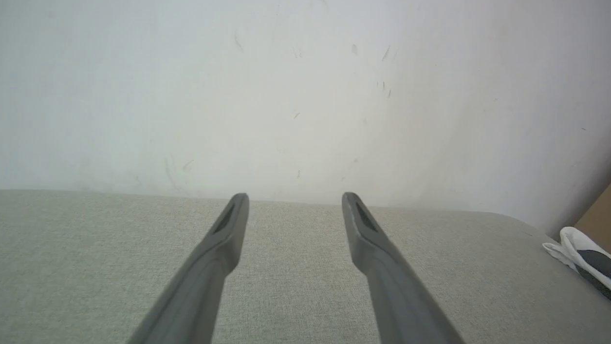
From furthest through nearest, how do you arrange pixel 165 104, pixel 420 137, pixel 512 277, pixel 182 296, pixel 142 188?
pixel 420 137, pixel 142 188, pixel 165 104, pixel 512 277, pixel 182 296

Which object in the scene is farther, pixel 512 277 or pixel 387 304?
pixel 512 277

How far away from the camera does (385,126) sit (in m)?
0.513

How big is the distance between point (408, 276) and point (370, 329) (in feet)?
0.591

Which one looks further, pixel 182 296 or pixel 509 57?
pixel 509 57

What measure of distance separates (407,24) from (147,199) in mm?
518

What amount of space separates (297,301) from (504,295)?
240 millimetres

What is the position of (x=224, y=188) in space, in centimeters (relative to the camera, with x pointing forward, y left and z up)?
(49.5, 16.7, -3.4)

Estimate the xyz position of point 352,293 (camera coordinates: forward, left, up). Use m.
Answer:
(0.235, -0.045, -0.118)

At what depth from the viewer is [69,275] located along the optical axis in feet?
0.661

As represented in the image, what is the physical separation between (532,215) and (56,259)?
1.198 metres

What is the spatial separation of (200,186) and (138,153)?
0.125m

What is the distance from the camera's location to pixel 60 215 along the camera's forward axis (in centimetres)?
26.9

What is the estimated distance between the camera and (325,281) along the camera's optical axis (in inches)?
9.59

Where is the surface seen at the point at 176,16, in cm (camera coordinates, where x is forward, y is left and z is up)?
(34.1, 19.2, 23.1)

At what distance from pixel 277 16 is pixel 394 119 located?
0.306m

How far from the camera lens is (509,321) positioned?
0.767 feet

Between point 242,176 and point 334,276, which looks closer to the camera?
point 334,276

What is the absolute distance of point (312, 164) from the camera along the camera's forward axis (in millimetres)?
518

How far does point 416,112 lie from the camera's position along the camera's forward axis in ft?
1.684

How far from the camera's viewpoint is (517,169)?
684 millimetres

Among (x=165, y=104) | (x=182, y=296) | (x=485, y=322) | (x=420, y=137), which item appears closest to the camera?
(x=182, y=296)

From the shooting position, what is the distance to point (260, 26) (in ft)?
1.220
